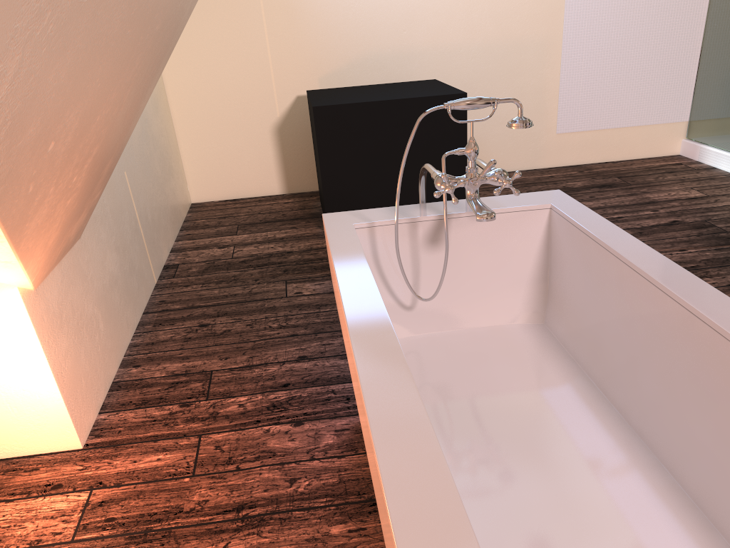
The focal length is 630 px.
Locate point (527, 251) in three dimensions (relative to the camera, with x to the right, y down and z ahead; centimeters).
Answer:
(52, -15, 202)

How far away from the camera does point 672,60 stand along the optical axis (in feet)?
15.5

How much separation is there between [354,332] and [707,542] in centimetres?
79

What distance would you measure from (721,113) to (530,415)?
401cm

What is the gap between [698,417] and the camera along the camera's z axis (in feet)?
4.30

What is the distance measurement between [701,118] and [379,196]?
2.78 m

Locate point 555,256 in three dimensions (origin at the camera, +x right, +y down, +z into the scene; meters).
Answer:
(0.60, -0.13, 1.98)

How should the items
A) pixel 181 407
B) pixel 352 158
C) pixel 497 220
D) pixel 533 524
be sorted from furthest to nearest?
pixel 352 158, pixel 181 407, pixel 497 220, pixel 533 524

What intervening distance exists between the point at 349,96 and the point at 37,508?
2778 millimetres

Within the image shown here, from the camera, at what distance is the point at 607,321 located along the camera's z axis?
5.49 ft

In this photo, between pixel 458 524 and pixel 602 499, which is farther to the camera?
pixel 602 499

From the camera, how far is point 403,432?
0.99 m

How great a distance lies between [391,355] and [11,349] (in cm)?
131

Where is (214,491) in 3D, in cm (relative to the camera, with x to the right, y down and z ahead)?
(-45, 57, 188)

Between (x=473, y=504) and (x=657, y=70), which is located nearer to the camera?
(x=473, y=504)

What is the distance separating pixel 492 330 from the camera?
202 cm

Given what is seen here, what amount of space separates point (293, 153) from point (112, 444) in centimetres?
304

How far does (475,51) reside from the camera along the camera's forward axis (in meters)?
4.54

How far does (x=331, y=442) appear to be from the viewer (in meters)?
2.05

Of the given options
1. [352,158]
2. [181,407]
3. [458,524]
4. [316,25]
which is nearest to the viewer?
[458,524]

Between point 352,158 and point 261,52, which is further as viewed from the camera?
point 261,52

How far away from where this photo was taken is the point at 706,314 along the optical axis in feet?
4.12

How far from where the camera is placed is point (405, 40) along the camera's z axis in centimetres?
446
